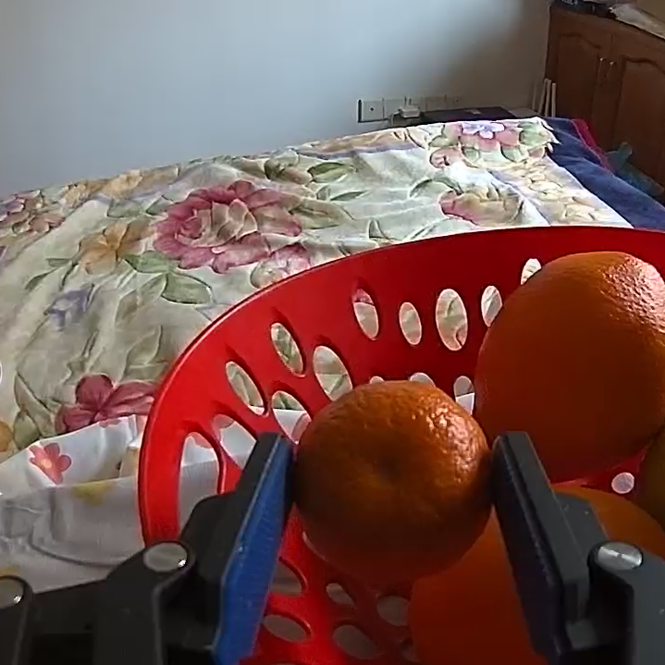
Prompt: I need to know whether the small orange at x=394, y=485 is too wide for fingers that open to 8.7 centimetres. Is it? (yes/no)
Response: No

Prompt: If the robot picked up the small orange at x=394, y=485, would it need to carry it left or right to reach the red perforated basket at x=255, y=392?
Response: Left

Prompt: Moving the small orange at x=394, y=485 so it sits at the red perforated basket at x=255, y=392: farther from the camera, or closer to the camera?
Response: Farther

